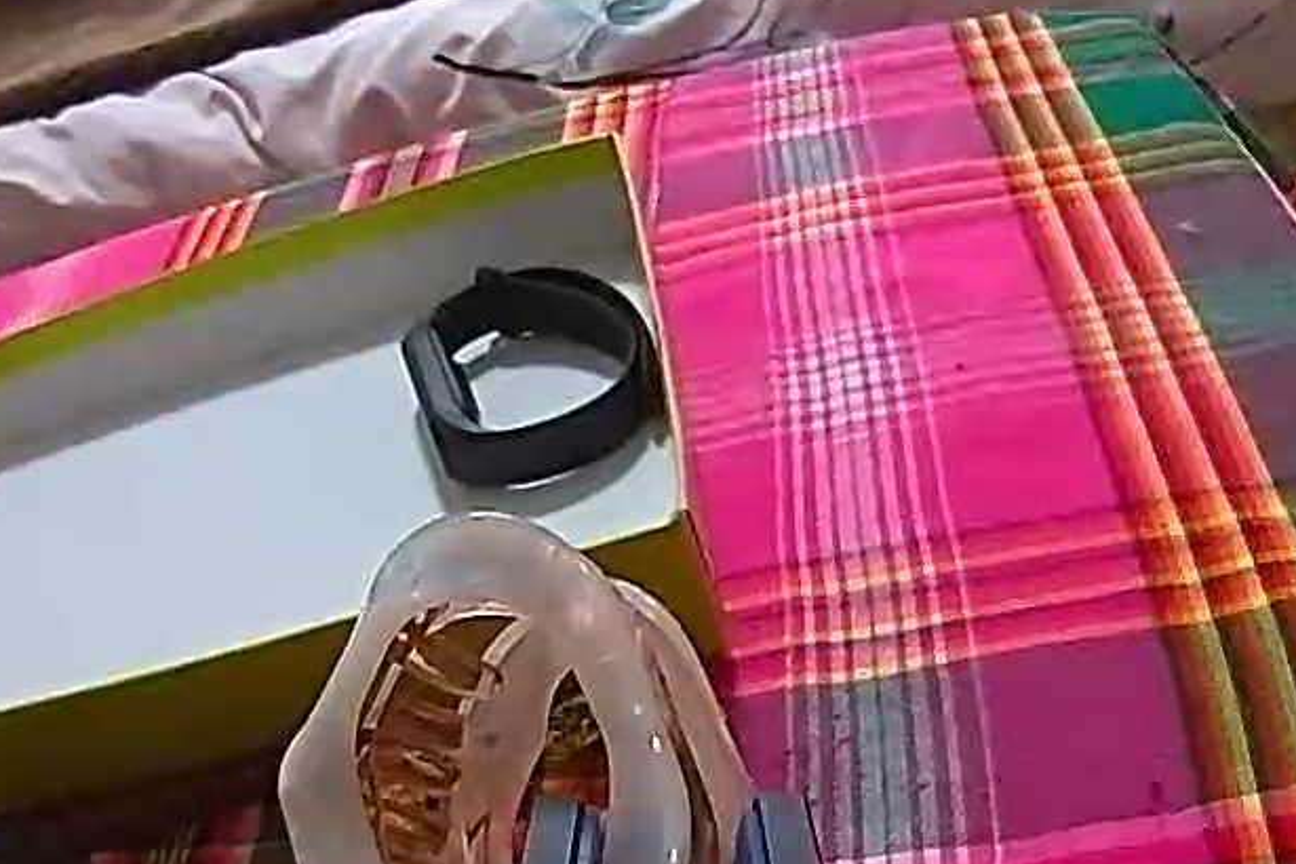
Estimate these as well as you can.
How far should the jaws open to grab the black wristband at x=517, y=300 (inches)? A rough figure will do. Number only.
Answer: 2
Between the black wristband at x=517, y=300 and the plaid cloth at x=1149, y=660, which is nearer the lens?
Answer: plaid cloth
